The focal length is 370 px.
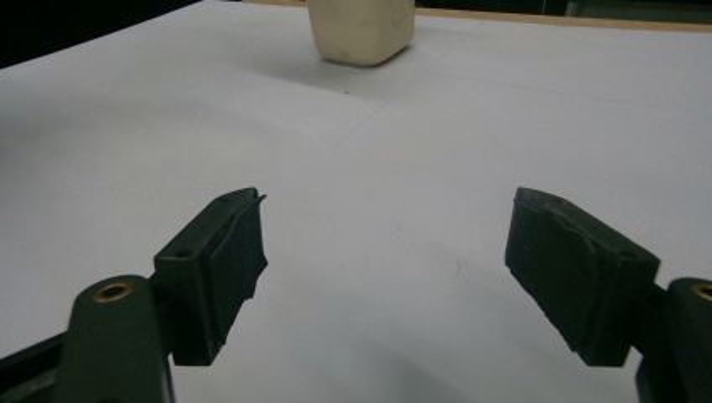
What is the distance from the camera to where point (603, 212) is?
0.577 feet

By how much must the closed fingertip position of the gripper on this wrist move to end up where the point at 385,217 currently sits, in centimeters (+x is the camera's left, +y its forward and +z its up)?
(-0.7, 7.8, -0.2)

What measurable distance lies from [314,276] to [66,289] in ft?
0.406

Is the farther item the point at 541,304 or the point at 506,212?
the point at 506,212

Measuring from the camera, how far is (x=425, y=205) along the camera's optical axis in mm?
193

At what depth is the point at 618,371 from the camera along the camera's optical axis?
4.76 inches

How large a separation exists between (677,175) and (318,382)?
0.205 meters

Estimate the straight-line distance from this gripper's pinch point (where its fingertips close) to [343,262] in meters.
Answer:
0.064

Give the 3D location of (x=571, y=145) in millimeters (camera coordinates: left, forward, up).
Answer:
(-130, 218, 34)

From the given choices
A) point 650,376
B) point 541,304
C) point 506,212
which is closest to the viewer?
point 650,376

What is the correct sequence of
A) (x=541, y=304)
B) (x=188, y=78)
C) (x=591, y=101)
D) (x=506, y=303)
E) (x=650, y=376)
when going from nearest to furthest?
(x=650, y=376)
(x=541, y=304)
(x=506, y=303)
(x=591, y=101)
(x=188, y=78)

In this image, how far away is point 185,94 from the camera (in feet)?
1.113

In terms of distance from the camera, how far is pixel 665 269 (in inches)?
5.89

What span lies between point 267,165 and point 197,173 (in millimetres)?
48

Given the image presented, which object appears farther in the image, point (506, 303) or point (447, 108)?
point (447, 108)

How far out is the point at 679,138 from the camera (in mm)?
210

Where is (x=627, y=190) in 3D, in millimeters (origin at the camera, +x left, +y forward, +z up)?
(-138, 184, 5)

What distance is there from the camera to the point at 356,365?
135 millimetres

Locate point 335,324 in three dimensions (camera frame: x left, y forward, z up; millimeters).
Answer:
(8, 148, -50)

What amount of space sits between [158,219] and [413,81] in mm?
219

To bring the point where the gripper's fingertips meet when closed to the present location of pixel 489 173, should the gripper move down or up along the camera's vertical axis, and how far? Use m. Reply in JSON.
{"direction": "up", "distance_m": 0.022}

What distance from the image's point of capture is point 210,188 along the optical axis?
0.225 metres

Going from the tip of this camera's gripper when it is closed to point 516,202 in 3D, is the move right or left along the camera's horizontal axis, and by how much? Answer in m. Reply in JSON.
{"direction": "right", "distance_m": 0.033}

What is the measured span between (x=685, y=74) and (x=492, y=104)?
14.1 centimetres

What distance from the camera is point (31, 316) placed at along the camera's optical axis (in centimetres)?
16.7

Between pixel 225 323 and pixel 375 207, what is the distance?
5.06 inches

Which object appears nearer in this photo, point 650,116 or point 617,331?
point 617,331
